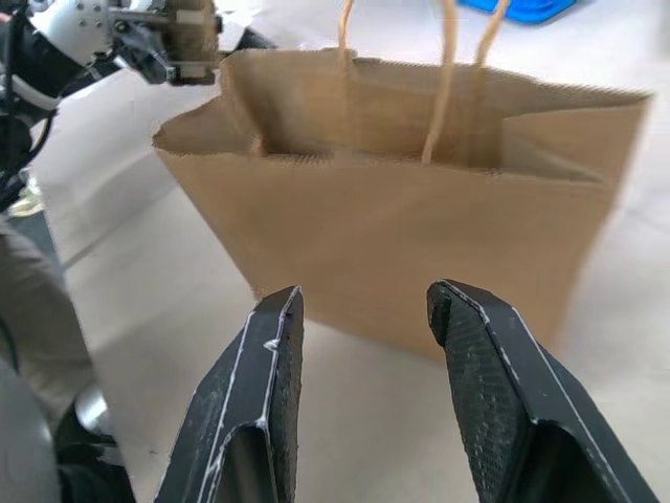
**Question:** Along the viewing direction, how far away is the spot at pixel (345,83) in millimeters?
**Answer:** 200 millimeters from the camera.

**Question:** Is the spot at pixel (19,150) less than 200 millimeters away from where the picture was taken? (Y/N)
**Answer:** N.

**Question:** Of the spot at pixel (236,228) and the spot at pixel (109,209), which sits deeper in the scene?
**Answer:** The spot at pixel (109,209), I'd say.

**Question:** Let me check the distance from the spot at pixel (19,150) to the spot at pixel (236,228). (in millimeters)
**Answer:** Looks like 258 millimeters.

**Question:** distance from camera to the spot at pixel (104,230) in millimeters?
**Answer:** Roughly 393 millimeters from the viewpoint.

